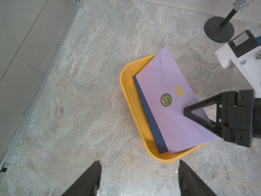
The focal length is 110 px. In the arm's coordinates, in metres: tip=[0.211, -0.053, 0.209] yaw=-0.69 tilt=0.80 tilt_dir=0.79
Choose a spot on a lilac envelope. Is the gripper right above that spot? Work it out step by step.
Lilac envelope: at (170, 105)
Where the gripper would land: (133, 149)
Offset right in the picture ≈ 0.087 m
Offset up in the picture ≈ 0.095 m
Picture right, in the arm's axes = (cos(yaw), sin(yaw)) = (cos(-0.69), sin(-0.69)) = (0.771, -0.637)
Picture up, in the arm's axes = (-sin(yaw), cos(yaw)) = (0.637, 0.771)
Move = offset right · picture right + offset up · picture up = 0.087 · (0.771, -0.637) + 0.095 · (0.637, 0.771) = (0.128, 0.018) m
Goal = tip + move = (0.211, -0.053) + (0.128, 0.018) = (0.339, -0.035) m
Length of the move = √(0.128² + 0.018²) = 0.129 m
Lined up (within 0.02 m)? 0.129 ≥ 0.02, so no
